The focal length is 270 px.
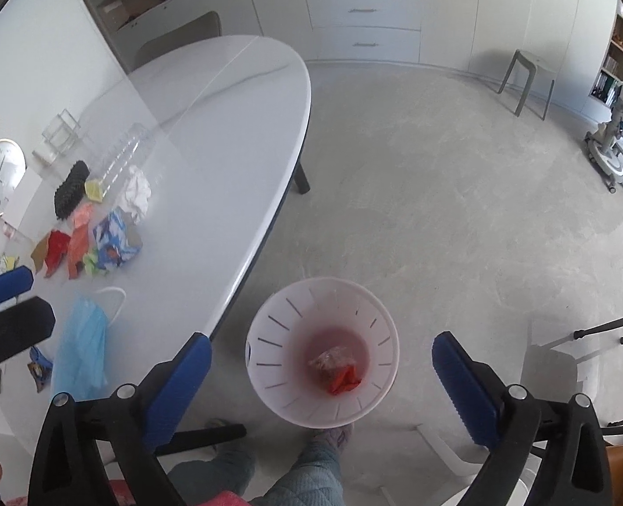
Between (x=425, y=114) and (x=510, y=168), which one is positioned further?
(x=425, y=114)

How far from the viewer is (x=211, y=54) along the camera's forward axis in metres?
0.538

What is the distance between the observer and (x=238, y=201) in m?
0.272

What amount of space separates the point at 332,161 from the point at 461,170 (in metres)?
0.634

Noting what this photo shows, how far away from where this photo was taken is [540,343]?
2.369ft

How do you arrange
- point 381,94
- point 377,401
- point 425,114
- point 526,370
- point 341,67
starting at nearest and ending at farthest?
point 377,401, point 526,370, point 425,114, point 381,94, point 341,67

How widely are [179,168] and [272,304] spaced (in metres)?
0.269

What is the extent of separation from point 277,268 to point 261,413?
1.823 feet

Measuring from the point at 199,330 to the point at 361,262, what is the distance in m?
0.834

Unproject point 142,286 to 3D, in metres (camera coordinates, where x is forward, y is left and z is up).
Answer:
(0.251, 0.185, -0.035)

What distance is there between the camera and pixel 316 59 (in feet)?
5.729

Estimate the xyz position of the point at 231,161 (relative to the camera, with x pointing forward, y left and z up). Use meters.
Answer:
(0.304, 0.097, 0.111)

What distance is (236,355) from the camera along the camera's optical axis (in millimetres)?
926

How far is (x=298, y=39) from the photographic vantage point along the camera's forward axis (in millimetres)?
1596

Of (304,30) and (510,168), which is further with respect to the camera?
(304,30)

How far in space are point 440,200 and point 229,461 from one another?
4.253 ft

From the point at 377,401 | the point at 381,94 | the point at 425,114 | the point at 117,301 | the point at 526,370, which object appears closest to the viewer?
the point at 117,301

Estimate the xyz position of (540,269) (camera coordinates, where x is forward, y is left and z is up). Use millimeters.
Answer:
(841, -974, -63)

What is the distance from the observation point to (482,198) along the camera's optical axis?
1031 millimetres

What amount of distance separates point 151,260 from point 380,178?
107.8cm

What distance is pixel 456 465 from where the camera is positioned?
1.316ft

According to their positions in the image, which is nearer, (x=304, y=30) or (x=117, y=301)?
(x=117, y=301)

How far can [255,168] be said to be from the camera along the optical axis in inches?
11.38
